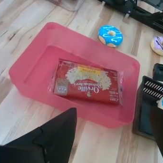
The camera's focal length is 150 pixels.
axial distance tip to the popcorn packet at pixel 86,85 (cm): 25.4
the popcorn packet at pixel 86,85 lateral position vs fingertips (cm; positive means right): -4.7
